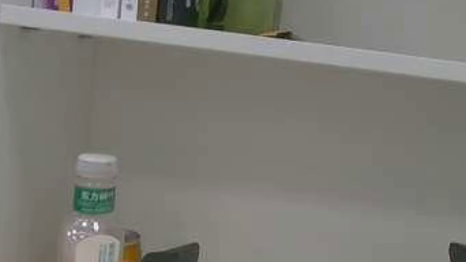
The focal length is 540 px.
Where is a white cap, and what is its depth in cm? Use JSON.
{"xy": [91, 167], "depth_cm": 54.5}
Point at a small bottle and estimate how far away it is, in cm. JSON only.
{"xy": [87, 239], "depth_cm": 54.1}
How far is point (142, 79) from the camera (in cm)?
75.9
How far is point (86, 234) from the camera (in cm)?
54.5
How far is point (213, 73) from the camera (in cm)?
75.6
